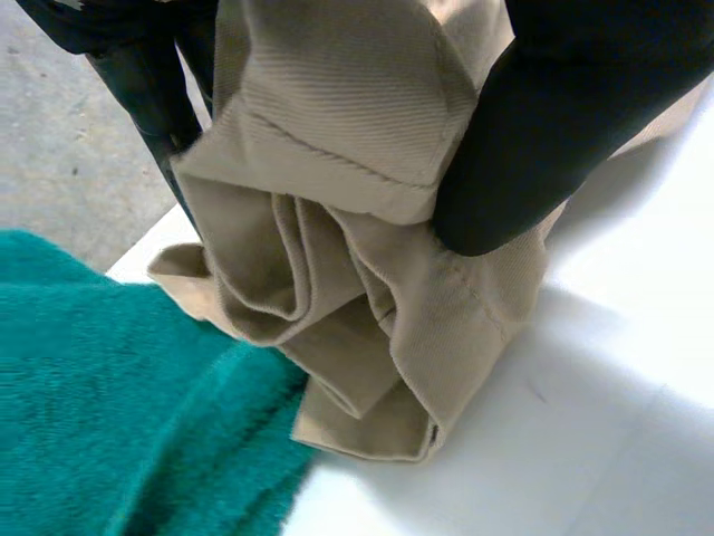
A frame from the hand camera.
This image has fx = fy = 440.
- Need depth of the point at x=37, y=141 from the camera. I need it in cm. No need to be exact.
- Close to 46 cm.
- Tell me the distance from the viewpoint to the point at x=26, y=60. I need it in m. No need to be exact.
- Its depth is about 0.44 m.
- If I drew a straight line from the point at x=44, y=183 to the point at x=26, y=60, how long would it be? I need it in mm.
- approx 122 mm
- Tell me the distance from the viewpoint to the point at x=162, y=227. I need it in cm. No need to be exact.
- 52 cm or so.
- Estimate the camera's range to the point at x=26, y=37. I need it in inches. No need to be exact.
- About 17 in.
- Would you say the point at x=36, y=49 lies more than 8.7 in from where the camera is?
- yes
